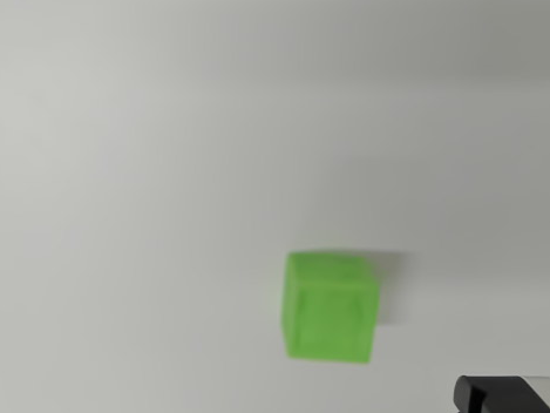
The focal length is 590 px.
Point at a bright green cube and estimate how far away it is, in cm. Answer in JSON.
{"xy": [331, 297], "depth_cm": 37.3}
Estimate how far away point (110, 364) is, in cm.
44.5
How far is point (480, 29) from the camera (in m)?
0.371
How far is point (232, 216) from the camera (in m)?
0.410
